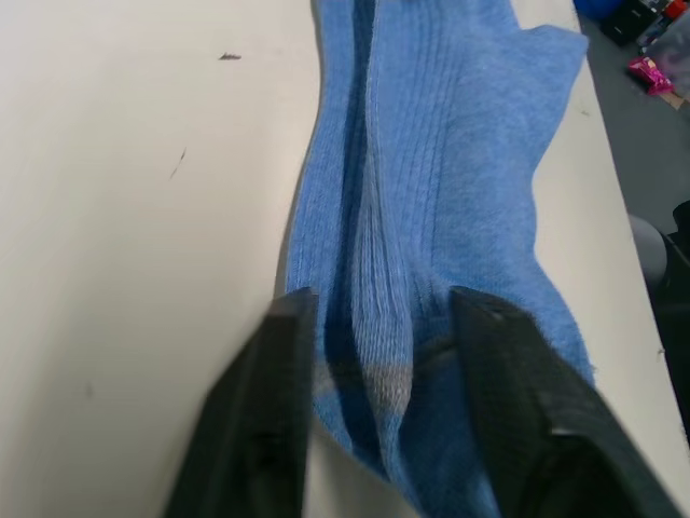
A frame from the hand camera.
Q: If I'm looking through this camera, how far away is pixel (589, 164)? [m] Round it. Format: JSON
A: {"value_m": 0.18}
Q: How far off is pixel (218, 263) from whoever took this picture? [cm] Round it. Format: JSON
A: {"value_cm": 12}
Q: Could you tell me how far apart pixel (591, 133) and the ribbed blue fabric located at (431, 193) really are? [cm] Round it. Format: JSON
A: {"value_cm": 12}
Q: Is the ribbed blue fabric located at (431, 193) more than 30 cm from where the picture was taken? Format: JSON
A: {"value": false}
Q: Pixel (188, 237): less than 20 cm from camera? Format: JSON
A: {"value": true}
